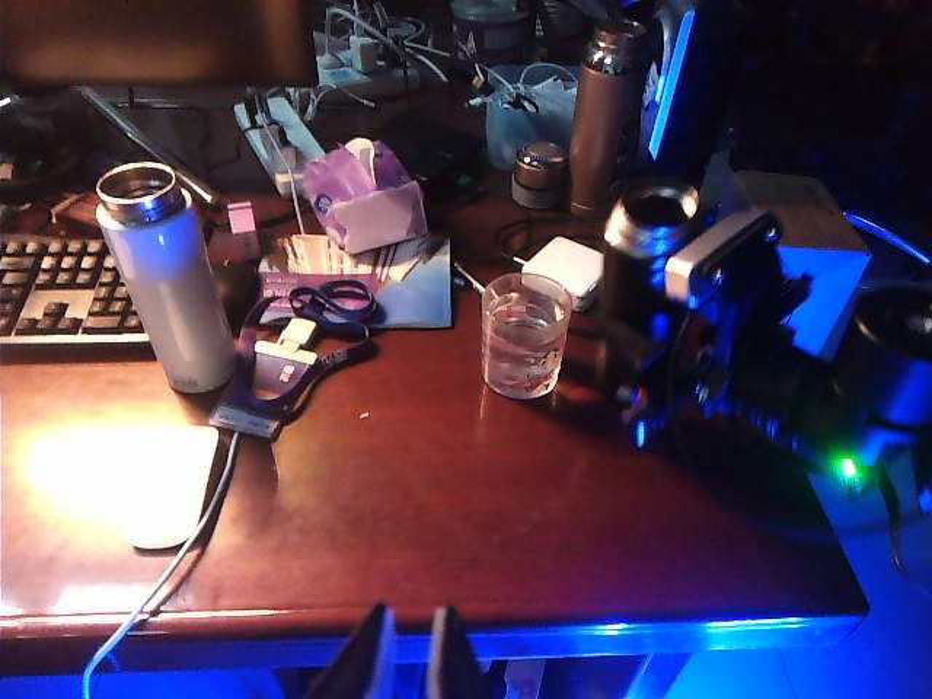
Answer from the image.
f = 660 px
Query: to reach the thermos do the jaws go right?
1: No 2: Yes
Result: 2
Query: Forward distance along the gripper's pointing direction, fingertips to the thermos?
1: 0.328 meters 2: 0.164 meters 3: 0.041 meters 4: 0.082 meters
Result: 1
